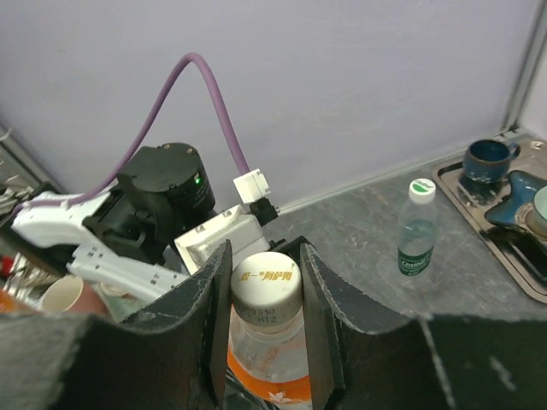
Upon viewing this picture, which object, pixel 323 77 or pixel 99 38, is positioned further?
pixel 323 77

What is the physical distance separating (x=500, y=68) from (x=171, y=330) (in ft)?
2.940

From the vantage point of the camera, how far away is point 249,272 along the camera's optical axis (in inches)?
5.34

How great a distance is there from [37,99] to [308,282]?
637 millimetres

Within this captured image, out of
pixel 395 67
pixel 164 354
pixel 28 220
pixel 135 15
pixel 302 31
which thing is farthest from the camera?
pixel 395 67

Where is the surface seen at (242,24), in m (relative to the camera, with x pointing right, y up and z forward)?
(-0.049, 0.300, 0.548)

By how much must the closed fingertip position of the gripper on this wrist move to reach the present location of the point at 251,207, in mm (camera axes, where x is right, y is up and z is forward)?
(-11, 19, 68)

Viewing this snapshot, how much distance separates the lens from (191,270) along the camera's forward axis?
222 mm

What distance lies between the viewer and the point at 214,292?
0.095 meters

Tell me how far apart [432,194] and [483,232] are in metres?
0.276

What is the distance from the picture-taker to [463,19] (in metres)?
0.624

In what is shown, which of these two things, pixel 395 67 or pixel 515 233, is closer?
pixel 515 233

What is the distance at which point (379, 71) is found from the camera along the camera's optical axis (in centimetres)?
65.9

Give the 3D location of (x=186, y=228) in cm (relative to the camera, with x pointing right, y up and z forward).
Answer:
(-7.1, -1.9, 28.0)

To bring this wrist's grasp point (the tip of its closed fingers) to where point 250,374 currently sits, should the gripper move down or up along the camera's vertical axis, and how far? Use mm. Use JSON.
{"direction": "down", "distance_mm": 62}

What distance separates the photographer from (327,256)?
66.7 centimetres

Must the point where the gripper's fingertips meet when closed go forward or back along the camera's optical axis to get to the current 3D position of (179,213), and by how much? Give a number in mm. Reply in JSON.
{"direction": "forward", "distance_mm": 117}

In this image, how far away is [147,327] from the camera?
65 millimetres

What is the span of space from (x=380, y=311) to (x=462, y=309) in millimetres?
562

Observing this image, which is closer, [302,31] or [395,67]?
[302,31]

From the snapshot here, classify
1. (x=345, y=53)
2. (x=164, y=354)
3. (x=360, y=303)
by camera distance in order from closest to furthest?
(x=164, y=354) → (x=360, y=303) → (x=345, y=53)

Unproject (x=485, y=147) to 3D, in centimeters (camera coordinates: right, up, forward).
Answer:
(44.3, 12.2, 68.8)

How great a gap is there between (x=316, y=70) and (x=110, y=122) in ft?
1.297

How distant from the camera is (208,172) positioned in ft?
2.413

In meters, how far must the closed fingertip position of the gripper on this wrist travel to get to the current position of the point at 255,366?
0.057

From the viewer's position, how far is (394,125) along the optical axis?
2.493ft

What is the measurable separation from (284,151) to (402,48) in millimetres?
307
